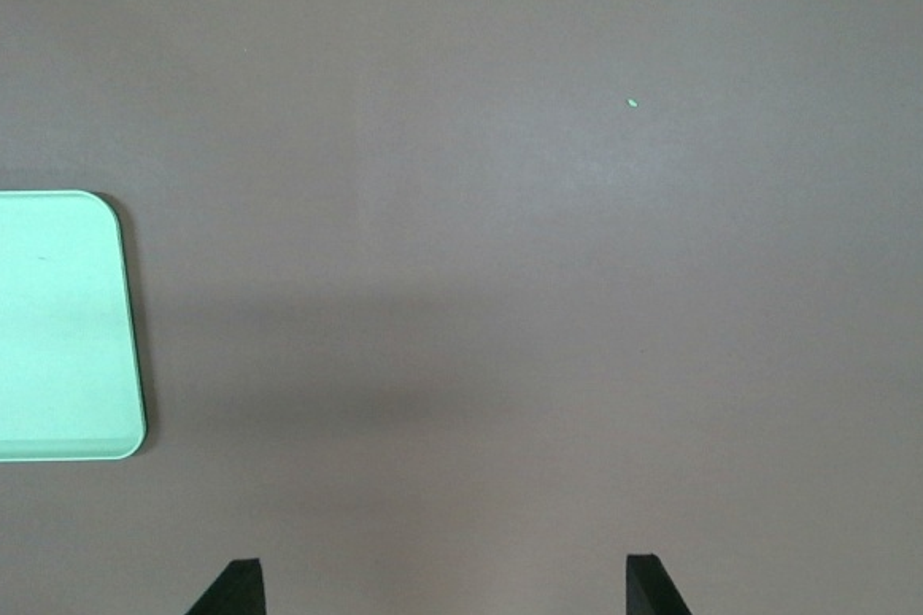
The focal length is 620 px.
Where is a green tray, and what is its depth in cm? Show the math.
Pixel: (57, 382)
Opposite edges: (55, 191), (60, 460)
Size in the image = √((60 - 55)² + (460 - 191)²) = 269 px
Actual size ≈ 27.1 cm
Distance = focal length × actual size / size in the image = 620 × 27.1 / 269 = 62.5 cm
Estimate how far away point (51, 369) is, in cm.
60.7
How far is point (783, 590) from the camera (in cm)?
66.3
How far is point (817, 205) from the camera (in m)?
0.575
